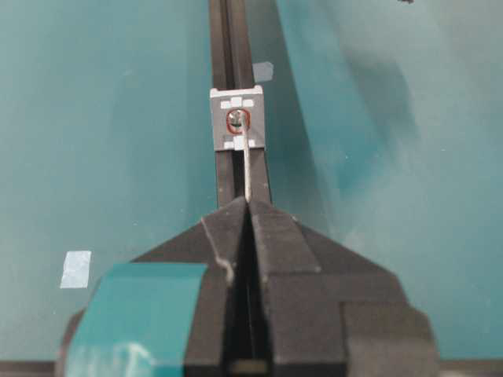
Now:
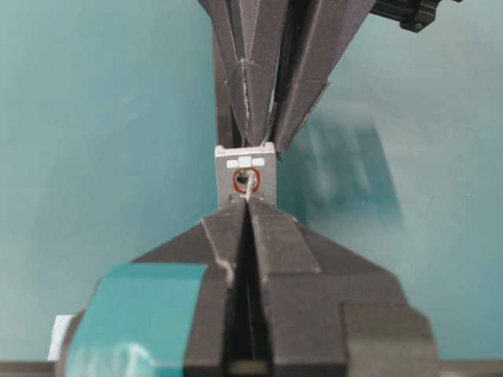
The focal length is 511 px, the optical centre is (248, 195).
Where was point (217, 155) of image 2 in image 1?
[211, 96]
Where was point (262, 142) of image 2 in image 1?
[252, 85]
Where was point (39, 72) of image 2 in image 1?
[48, 46]
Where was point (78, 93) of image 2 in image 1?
[84, 65]
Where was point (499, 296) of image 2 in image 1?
[470, 235]
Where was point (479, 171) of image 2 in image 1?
[456, 131]
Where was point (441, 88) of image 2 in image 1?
[423, 59]
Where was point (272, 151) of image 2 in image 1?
[260, 92]
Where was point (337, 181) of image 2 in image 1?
[324, 140]
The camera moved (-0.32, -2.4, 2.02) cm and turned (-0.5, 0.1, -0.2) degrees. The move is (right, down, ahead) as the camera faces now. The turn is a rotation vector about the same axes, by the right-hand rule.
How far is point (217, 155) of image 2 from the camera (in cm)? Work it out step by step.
Same point in image 1: (211, 96)
Lens distortion: small
Corrected for the turn = (211, 96) rotated by (0.5, -0.1, 0.2) degrees = (210, 91)
Parallax in y = 91 − 155 = -64 px
Pixels from centre = 91 − 195 = -104 px
Depth = (focal length × move down − pixels from centre × move ahead) ÷ parallax = (511 × (-2.4) − (-104) × 2.02) ÷ (-64) = (-1226.4 − (-210.08)) ÷ (-64) = -1016.32 ÷ (-64) = 15.9 cm
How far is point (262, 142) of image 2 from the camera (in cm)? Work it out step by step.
Same point in image 1: (252, 85)
Lens distortion: small
Corrected for the turn = (252, 85) rotated by (0.5, -0.1, 0.2) degrees = (252, 80)
Parallax in y = 80 − 142 = -62 px
Pixels from centre = 80 − 195 = -115 px
Depth = (focal length × move down − pixels from centre × move ahead) ÷ parallax = (511 × (-2.4) − (-115) × 2.02) ÷ (-62) = (-1226.4 − (-232.3)) ÷ (-62) = -994.1 ÷ (-62) = 16.0 cm
